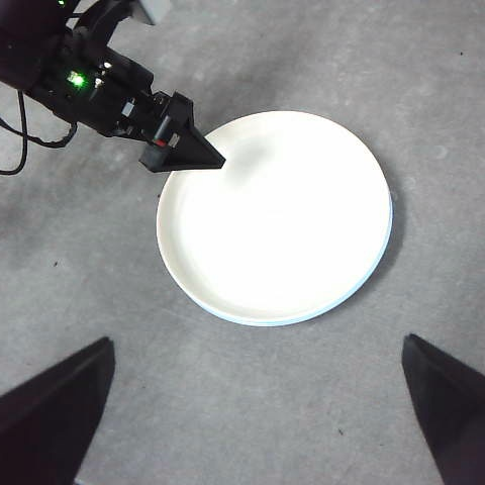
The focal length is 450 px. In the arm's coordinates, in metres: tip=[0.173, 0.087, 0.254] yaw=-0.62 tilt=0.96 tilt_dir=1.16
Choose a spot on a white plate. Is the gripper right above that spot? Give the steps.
White plate: pixel (269, 237)
Going straight down, the gripper lands at: (354, 460)
Gap right in the picture ≈ -0.055 m
Gap up in the picture ≈ 0.180 m
Picture right, in the arm's axes = (cos(yaw), sin(yaw)) = (cos(-0.62), sin(-0.62)) = (0.814, -0.581)
Picture up, in the arm's axes = (-sin(yaw), cos(yaw)) = (0.581, 0.814)
Move = gap right * picture right + gap up * picture up = -0.055 * (0.814, -0.581) + 0.180 * (0.581, 0.814) = (0.060, 0.178) m
New position = tip + move = (0.173, 0.087) + (0.060, 0.178) = (0.233, 0.265) m
Distance to move = sqrt(0.060^2 + 0.178^2) = 0.188 m
Lined up (within 0.02 m)? 0.188 >= 0.02, so no
